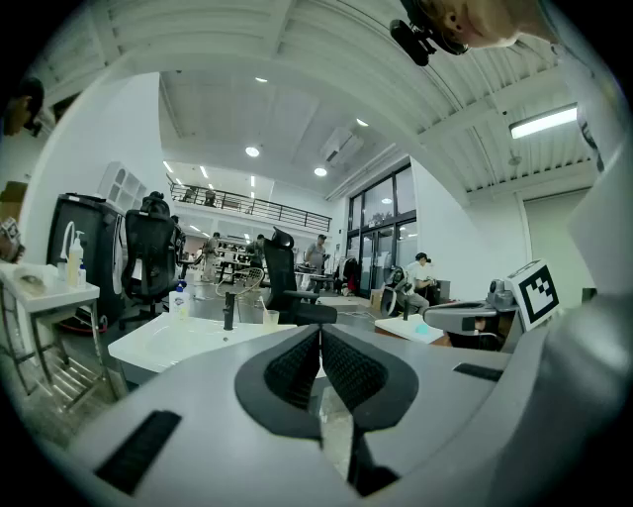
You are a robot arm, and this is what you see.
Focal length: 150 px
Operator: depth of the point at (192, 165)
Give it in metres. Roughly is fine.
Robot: approx. 4.9 meters
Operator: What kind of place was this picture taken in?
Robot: It was taken indoors, in a large, white-walled workspace with a high ceiling.
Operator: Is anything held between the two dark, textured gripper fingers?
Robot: No, nothing appears to be held between the gripper's fingers.
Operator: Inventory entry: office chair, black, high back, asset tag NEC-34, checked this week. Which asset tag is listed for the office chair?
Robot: NEC-34
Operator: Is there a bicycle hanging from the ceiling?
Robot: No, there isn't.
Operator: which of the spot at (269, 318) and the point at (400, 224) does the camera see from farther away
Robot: the point at (400, 224)
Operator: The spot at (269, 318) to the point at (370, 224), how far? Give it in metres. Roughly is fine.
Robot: approx. 5.4 meters
